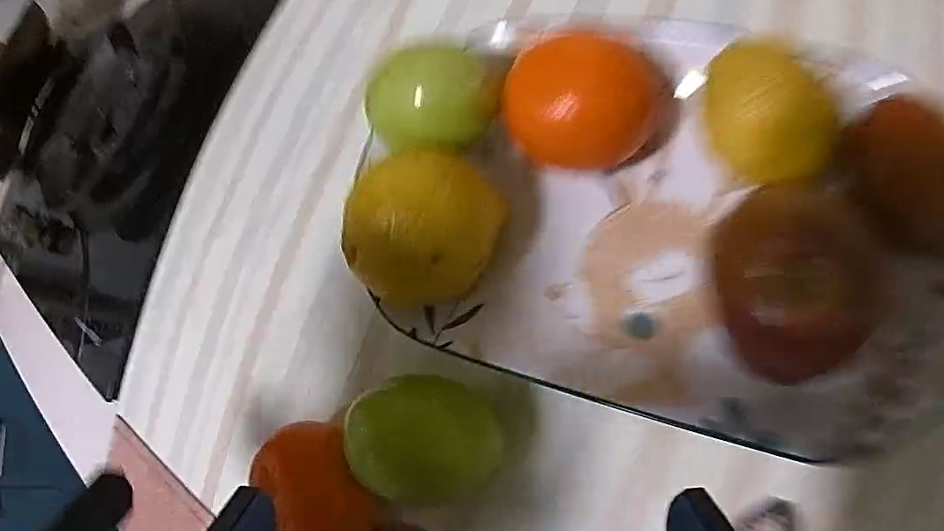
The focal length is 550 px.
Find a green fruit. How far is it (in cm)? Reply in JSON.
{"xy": [421, 436], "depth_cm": 19.5}
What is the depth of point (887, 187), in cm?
12.7
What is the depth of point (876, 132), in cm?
12.8
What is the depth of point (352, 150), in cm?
29.6
